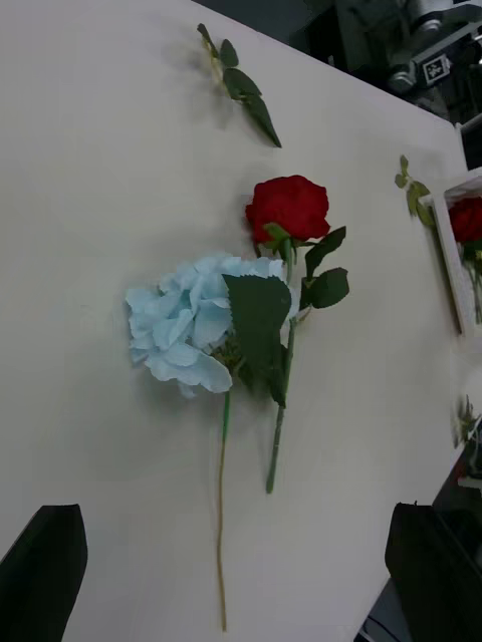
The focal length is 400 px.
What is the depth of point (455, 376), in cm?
80.4
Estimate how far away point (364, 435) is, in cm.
52.1
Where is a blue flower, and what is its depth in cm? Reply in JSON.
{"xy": [191, 327], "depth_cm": 28.3}
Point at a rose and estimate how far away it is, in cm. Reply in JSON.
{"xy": [290, 210], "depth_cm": 37.8}
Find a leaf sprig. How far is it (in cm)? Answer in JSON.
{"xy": [239, 81], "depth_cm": 43.2}
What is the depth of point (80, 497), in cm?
26.0
